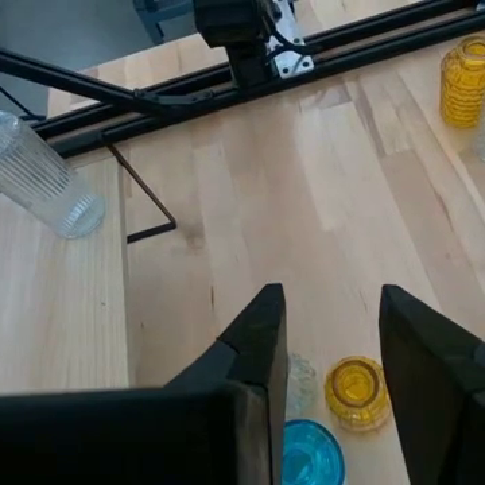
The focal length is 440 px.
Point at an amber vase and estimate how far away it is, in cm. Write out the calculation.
Position in the image: (468, 81)
Opposite edges: (449, 126), (478, 35)
Span in pixels = sqrt((478 - 449)**2 + (126 - 35)**2) = 96 px
True span ~ 10.8 cm
Depth = focal length * true span / span in pixels = 440 * 10.8 / 96 = 49.5 cm
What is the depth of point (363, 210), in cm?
53.0
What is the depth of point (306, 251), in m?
0.520
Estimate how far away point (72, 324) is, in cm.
36.5
